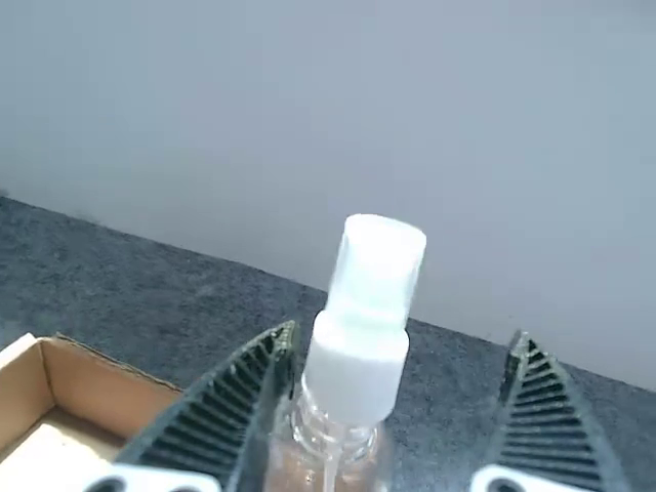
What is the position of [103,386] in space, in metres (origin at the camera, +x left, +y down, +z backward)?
(0.094, 0.056, -0.184)

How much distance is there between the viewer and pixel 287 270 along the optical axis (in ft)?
1.00

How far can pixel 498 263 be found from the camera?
0.919 ft

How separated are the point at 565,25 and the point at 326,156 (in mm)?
130

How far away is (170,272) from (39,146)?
0.11m

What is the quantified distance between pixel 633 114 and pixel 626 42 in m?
0.04

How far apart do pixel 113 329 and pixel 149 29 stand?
0.511 feet

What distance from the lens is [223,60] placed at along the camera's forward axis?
0.24m

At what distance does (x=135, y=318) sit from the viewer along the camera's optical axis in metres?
0.25

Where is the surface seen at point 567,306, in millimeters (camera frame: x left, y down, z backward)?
(-142, 38, -289)

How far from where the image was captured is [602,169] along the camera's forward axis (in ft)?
0.79

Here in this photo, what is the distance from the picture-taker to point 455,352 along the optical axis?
29.3 centimetres

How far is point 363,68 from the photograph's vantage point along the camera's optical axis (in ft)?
0.76

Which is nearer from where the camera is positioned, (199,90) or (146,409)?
(146,409)

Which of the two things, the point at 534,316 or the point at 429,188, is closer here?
the point at 429,188

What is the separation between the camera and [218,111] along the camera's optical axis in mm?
255

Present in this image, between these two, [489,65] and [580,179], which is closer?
[489,65]
